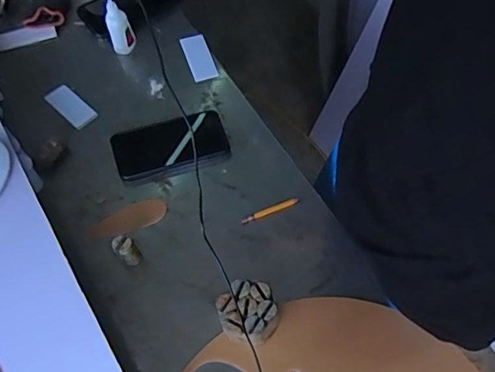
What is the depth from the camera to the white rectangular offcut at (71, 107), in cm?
75.9
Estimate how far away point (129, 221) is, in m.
0.689
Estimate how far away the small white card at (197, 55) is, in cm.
81.2
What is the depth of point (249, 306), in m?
0.597
